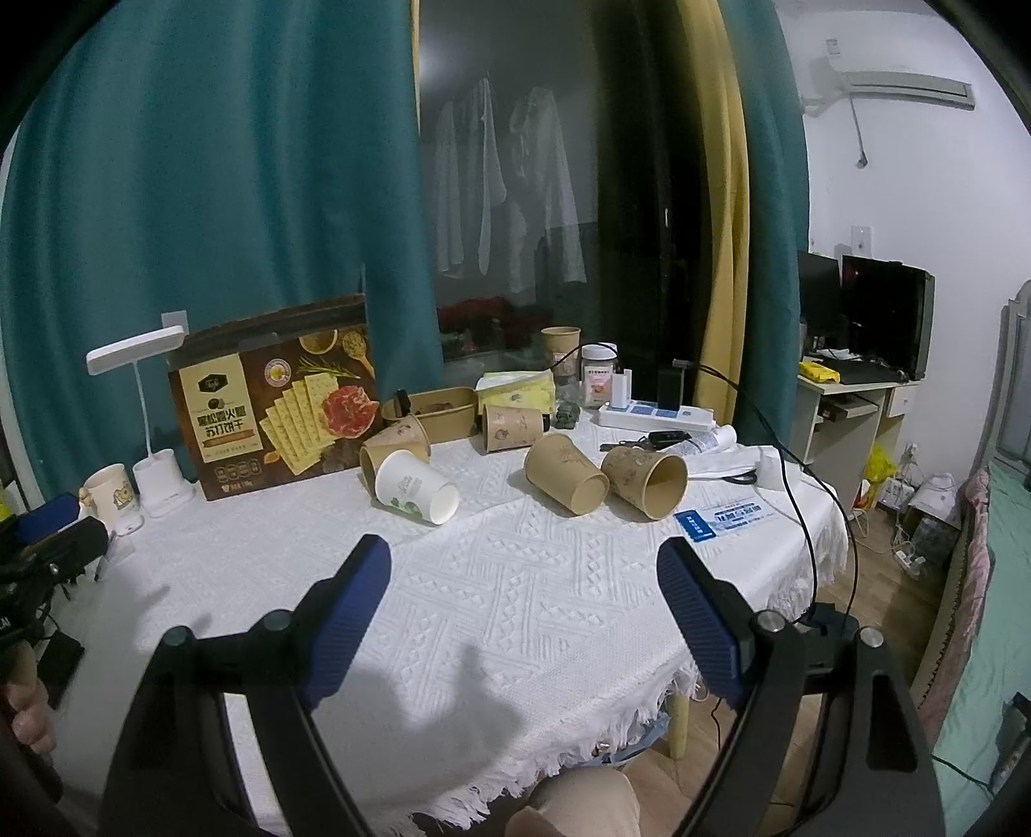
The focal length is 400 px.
object length the white paper cup at (410, 487): 10.1 centimeters
camera-nearest of the white paper cup at (410, 487) and the box at (274, 396): the white paper cup
